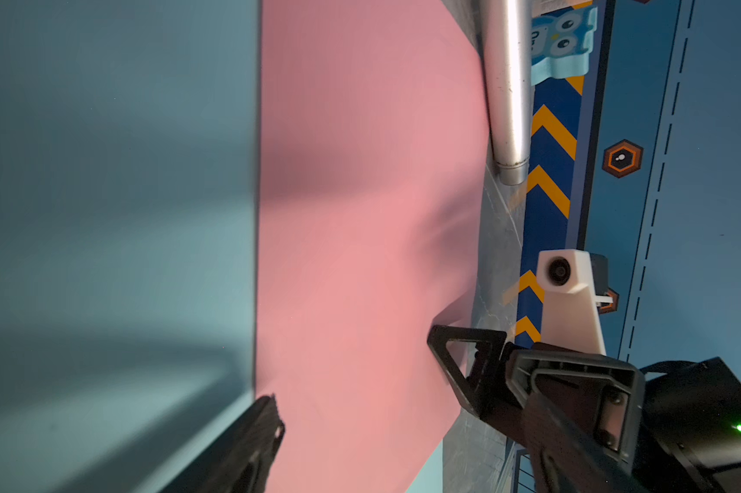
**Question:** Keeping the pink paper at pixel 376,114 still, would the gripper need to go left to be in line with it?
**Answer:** Yes.

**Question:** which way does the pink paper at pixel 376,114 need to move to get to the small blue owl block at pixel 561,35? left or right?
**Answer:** Right.

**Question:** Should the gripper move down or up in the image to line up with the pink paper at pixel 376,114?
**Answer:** Up.

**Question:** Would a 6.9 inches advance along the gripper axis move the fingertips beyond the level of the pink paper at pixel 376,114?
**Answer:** Yes.

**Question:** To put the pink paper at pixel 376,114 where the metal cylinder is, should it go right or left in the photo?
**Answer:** Right.

